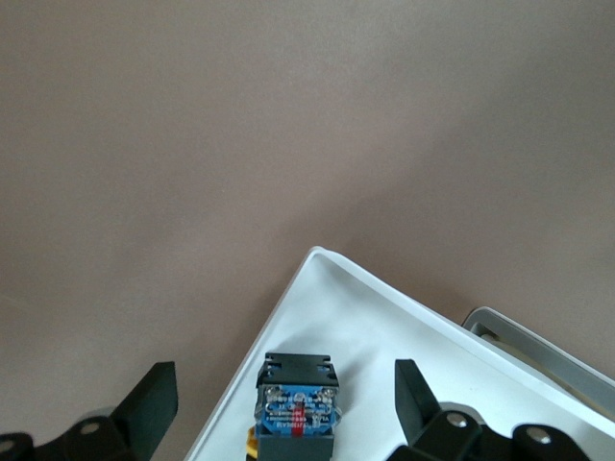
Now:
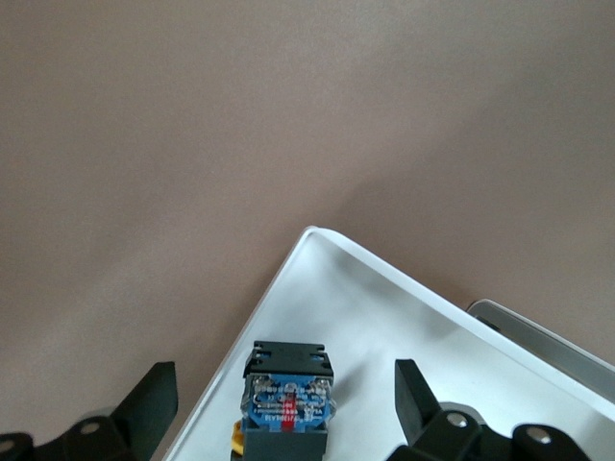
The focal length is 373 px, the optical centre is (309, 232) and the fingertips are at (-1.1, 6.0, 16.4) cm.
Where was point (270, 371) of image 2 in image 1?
[280, 382]
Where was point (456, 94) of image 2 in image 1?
[452, 100]
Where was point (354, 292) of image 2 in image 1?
[357, 307]
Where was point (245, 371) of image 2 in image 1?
[258, 382]
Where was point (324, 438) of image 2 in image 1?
[331, 442]
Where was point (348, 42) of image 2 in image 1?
[348, 51]
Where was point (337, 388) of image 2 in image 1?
[342, 396]
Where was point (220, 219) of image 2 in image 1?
[231, 235]
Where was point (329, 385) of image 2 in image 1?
[334, 394]
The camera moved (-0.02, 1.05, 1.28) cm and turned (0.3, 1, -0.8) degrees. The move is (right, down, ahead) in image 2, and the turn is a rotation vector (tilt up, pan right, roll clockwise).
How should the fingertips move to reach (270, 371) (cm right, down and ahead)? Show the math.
Same point in image 1: (280, 382)
Lens distortion: small
Without the rotation = (280, 382) rotated by (-0.3, -1, 0.8) degrees = (271, 384)
Parallax in y = 384 − 371 = 13 px
Pixels from centre = 384 − 232 = 152 px
Depth = (focal length × move down − pixels from centre × move ahead) ÷ parallax = (373 × 1.05 − 152 × 1.28) ÷ 13 = (391.65 − 194.56) ÷ 13 = 197.09 ÷ 13 = 15.2 cm
Right of the camera = (x − centre x) × depth ÷ focal length = (270 − 309) × 15.2 ÷ 373 = -1.6 cm
Down from the camera = (y − centre y) × depth ÷ focal length = (371 − 232) × 15.2 ÷ 373 = 5.7 cm
From the fingertips = (right, down, depth) − fingertips = (-1.6, 5.7, 15.2) − (-1.1, 6.0, 16.4) = (-0.5, -0.3, -1.2) cm
Between the fingers? yes
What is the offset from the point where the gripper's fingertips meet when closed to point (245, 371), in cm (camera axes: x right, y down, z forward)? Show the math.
Same point in image 1: (258, 382)
Lens distortion: small
Without the rotation = (258, 382) rotated by (-0.3, -1, 0.8) degrees = (249, 384)
Parallax in y = 384 − 371 = 13 px
Pixels from centre = 384 − 232 = 152 px
Depth = (focal length × move down − pixels from centre × move ahead) ÷ parallax = (373 × 1.05 − 152 × 1.28) ÷ 13 = (391.65 − 194.56) ÷ 13 = 197.09 ÷ 13 = 15.2 cm
Right of the camera = (x − centre x) × depth ÷ focal length = (245 − 309) × 15.2 ÷ 373 = -2.6 cm
Down from the camera = (y − centre y) × depth ÷ focal length = (371 − 232) × 15.2 ÷ 373 = 5.7 cm
From the fingertips = (right, down, depth) − fingertips = (-2.6, 5.7, 15.2) − (-1.1, 6.0, 16.4) = (-1.5, -0.3, -1.2) cm
Between the fingers? yes
